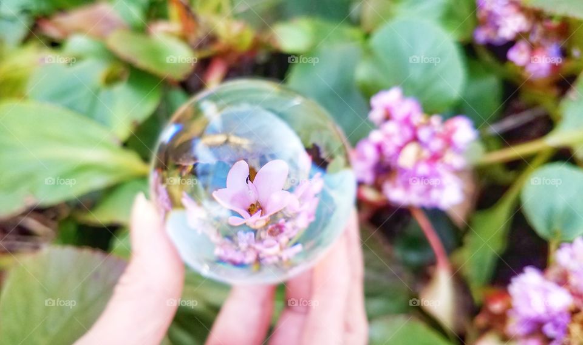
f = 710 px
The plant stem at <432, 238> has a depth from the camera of 40.4 centimeters.
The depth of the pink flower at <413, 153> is 36.8 centimeters.
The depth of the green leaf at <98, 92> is 41.8 centimeters.
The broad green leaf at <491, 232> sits 39.3 centimeters from the camera.
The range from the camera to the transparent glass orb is 29.2 centimeters.
